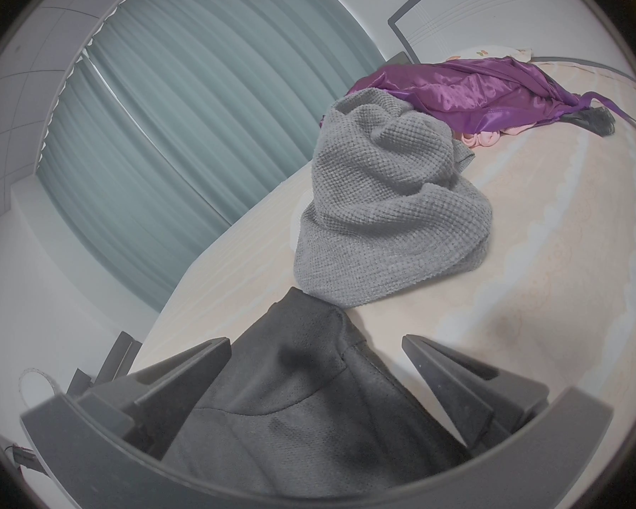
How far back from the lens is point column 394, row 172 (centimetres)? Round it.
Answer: around 11 centimetres
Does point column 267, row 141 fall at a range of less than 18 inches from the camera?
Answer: nope
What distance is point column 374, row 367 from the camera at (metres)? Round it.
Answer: around 0.08 metres
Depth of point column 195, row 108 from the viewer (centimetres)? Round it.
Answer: around 89 centimetres
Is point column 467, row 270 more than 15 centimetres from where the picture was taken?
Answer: nope
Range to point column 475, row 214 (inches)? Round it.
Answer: around 3 inches
